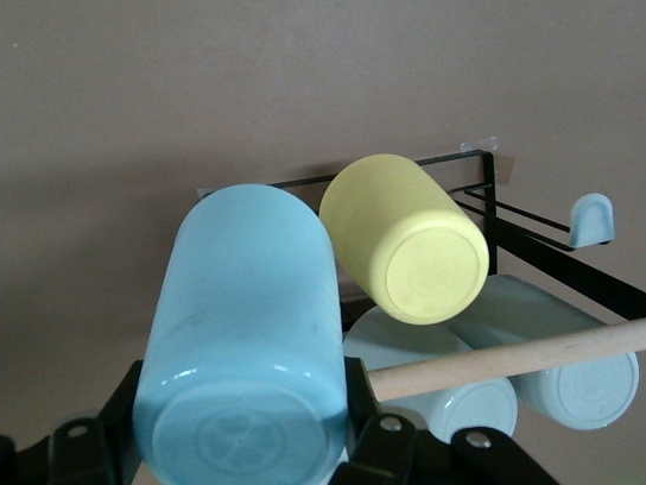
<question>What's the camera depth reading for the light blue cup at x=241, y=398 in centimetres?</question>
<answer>11.2</answer>
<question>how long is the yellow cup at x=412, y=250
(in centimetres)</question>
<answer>9.7</answer>
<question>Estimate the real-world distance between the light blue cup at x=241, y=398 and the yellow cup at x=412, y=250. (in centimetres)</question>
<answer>11.2</answer>
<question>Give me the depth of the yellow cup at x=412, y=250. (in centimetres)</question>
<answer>19.8</answer>
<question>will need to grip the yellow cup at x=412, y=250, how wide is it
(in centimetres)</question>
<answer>5.6</answer>
